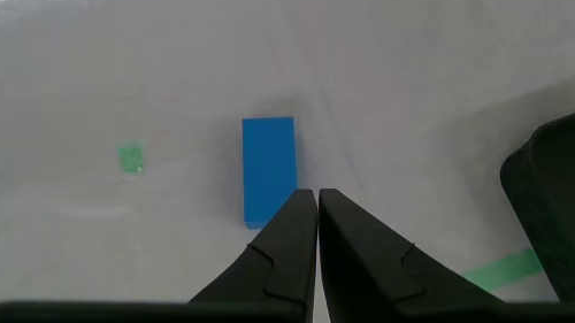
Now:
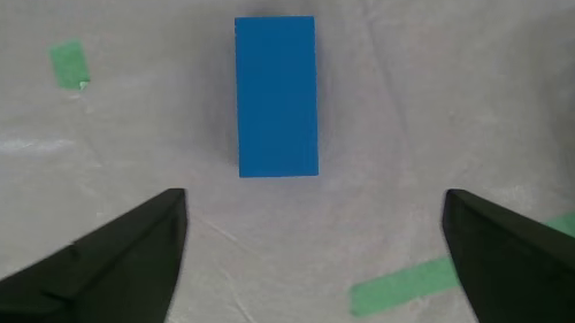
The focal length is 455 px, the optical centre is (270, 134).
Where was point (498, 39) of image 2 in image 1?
[426, 134]
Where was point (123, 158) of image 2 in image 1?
[163, 220]
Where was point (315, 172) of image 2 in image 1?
hidden
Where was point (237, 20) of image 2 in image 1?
[243, 120]
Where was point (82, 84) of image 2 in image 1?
[138, 169]
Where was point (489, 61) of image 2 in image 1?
[421, 149]
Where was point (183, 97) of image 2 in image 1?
[207, 177]
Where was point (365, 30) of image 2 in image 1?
[332, 130]
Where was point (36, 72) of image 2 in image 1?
[108, 162]
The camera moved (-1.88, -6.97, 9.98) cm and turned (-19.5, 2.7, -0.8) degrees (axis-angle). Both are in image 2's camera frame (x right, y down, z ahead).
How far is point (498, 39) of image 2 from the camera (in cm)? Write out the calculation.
Match in image 1: (426, 134)
Lens distortion: small
Corrected for the turn = (426, 134) rotated by (19.5, -2.7, 0.8) degrees = (412, -24)
Parallax in x = 412 − 498 = -86 px
Pixels from centre = 412 − 270 = 142 px
Depth = (focal length × move right − pixels from centre × move ahead) ÷ parallax = (455 × (-1.88) − 142 × 9.98) ÷ (-86) = (-855.4 − 1417.16) ÷ (-86) = -2272.56 ÷ (-86) = 26.4 cm
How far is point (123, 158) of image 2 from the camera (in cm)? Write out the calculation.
Match in image 1: (163, 220)
Lens distortion: small
Corrected for the turn = (163, 220) rotated by (19.5, -2.7, 0.8) degrees = (140, 62)
Parallax in y = 62 − 158 = -96 px
Pixels from centre = 62 − 134 = -72 px
Depth = (focal length × move down − pixels from centre × move ahead) ÷ parallax = (455 × (-6.97) − (-72) × 9.98) ÷ (-96) = (-3171.35 − (-718.56)) ÷ (-96) = -2452.79 ÷ (-96) = 25.5 cm
